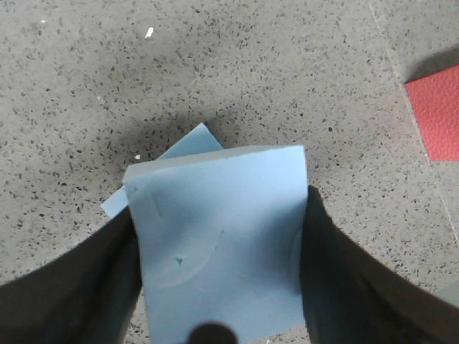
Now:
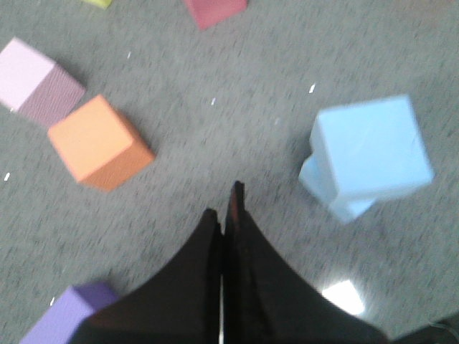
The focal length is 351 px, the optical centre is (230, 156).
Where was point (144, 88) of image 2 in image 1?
out of view
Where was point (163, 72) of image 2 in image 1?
out of view
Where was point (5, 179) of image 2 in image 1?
out of view
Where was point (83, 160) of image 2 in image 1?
out of view
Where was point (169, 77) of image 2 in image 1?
out of view
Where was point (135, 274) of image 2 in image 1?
out of view
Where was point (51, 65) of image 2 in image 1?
out of view
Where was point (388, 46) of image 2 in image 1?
out of view
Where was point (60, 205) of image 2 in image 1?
out of view
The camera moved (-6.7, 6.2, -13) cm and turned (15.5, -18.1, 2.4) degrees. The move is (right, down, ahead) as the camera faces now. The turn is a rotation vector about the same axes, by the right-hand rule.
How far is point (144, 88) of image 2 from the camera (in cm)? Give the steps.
In image 1: out of view, so can't triangulate
Depth by eye ≈ 39.4 cm
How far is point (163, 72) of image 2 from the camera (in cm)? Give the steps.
In image 1: out of view, so can't triangulate
Depth by eye ≈ 39.7 cm
